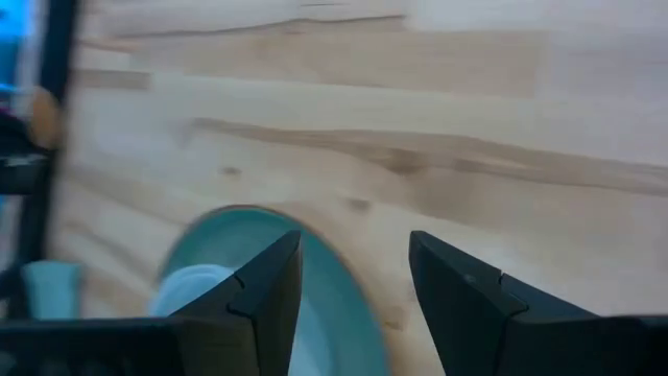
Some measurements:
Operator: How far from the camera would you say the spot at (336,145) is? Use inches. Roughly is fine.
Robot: 11 inches
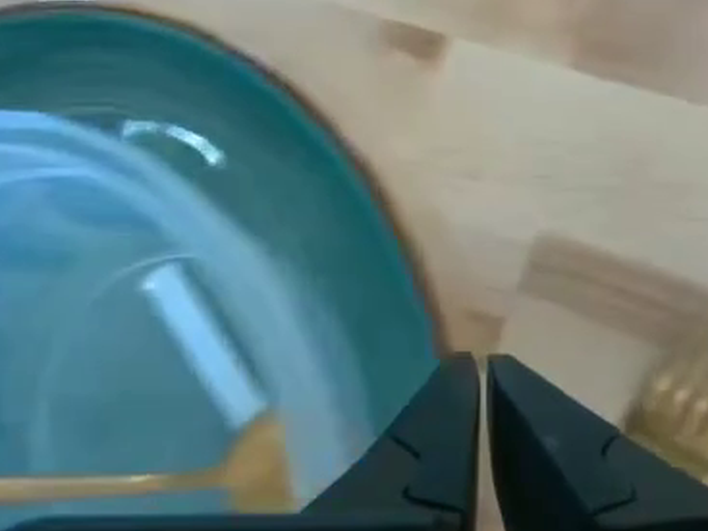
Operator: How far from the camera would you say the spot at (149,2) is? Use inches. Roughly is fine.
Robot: 9 inches
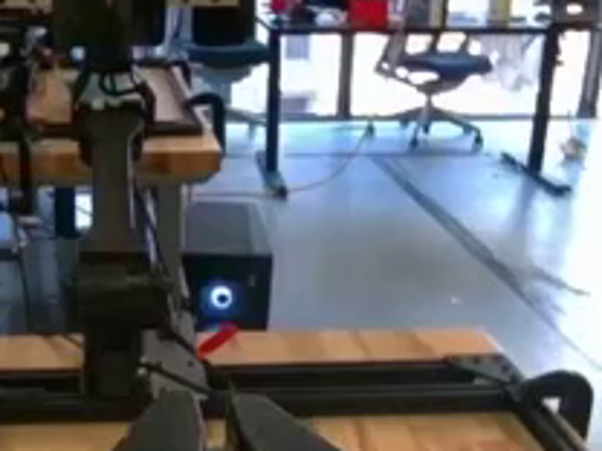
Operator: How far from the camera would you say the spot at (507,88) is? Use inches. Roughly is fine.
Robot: 189 inches
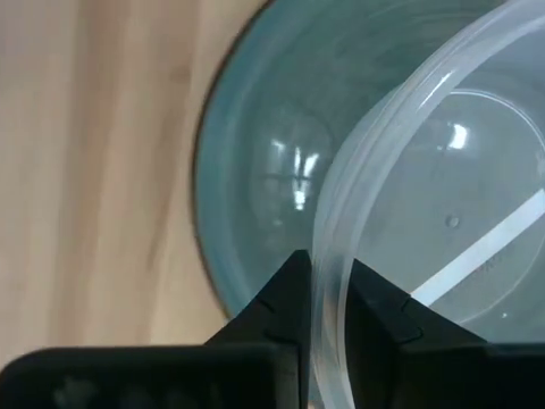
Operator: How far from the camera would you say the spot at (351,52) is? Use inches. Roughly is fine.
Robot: 8 inches
